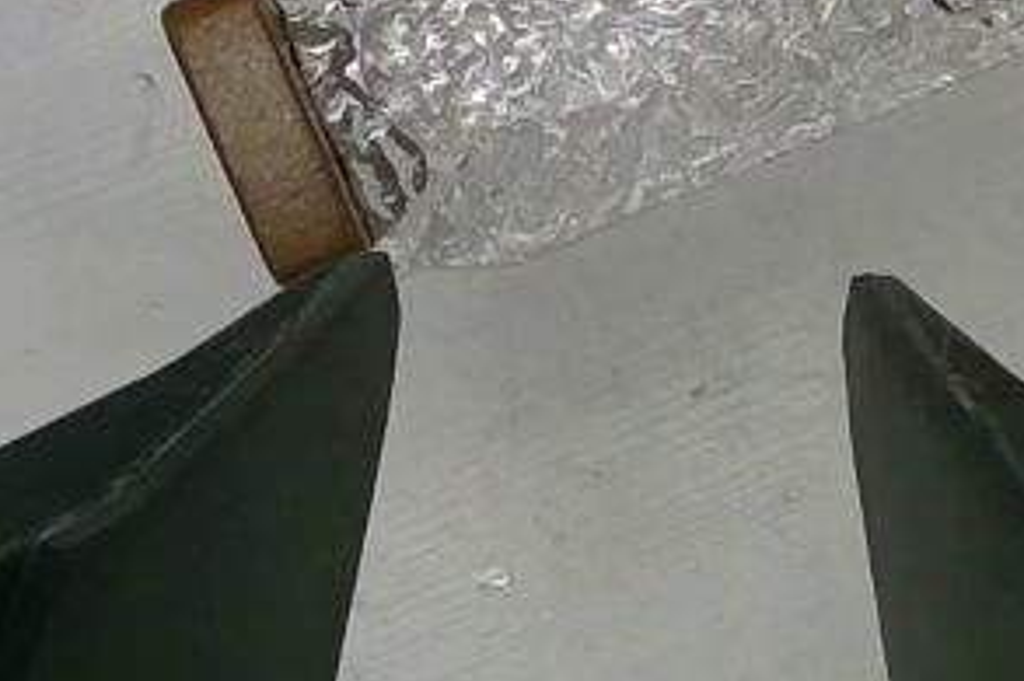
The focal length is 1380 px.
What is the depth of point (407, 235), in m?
0.345
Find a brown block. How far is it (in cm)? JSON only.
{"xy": [228, 36], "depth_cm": 26.0}
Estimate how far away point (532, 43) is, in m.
0.345
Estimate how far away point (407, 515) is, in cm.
35.0
